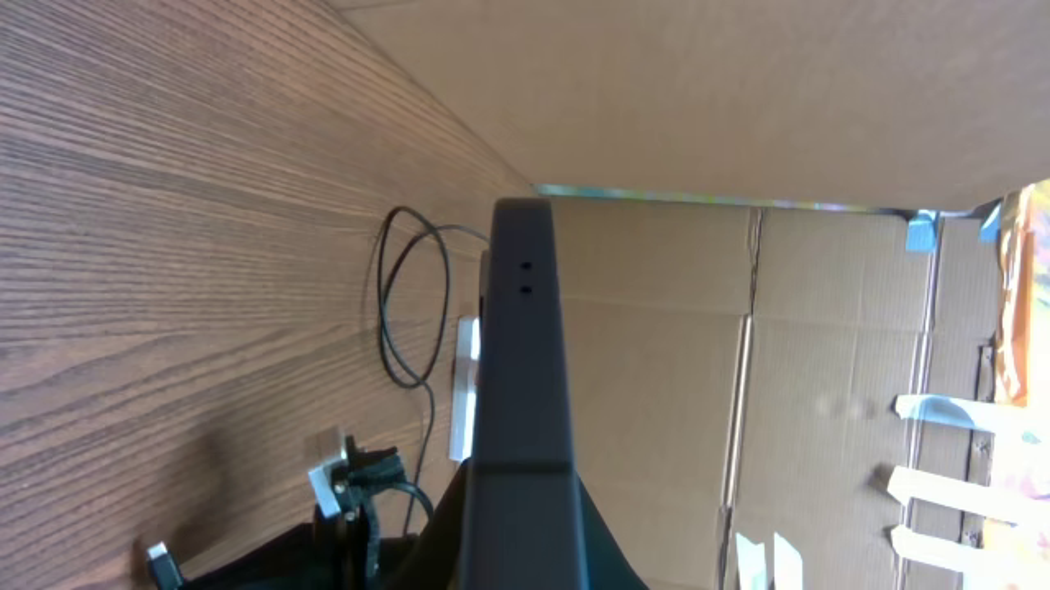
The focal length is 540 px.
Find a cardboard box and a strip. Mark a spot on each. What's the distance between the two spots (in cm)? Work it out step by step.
Cardboard box: at (760, 318), depth ≈ 105.4 cm
Strip: at (975, 499), depth ≈ 95.9 cm
Offset in the image plane ≈ 47.9 cm
Depth offset = 105.4 - 95.9 = 9.5 cm
Distance = sqrt(offset in the image plane^2 + depth offset^2) = sqrt(47.9^2 + 9.5^2) = 48.8 cm
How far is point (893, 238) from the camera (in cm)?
99.5
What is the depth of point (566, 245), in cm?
115.0
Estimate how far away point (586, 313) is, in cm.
113.5
